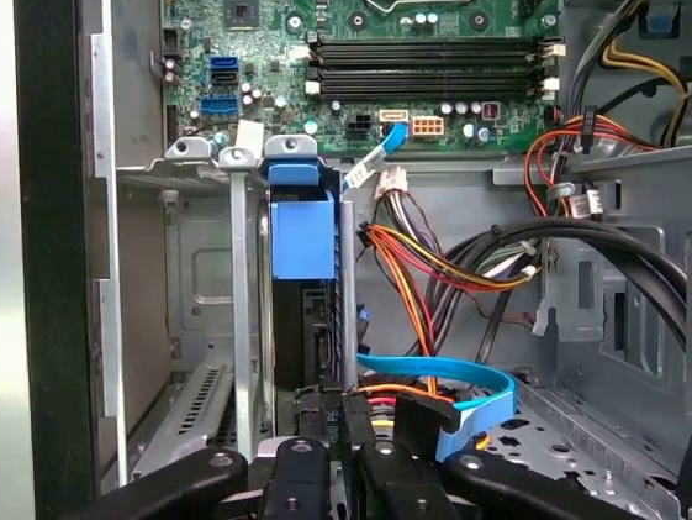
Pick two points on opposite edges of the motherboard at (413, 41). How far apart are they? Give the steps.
Physical size ≈ 24.1 cm
Edges: (163, 41), (556, 41)
Size in the image = 556 - 163 = 393 px
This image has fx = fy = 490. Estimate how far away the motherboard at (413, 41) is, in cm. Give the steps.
Distance = focal length · physical size / size in the image = 490 · 24.1 / 393 = 30.0 cm
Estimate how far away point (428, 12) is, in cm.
30.4
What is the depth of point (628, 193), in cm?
24.7
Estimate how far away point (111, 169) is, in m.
0.155
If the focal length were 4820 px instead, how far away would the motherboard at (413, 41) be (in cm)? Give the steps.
Distance = focal length · physical size / size in the image = 4820 · 24.1 / 393 = 295.6 cm
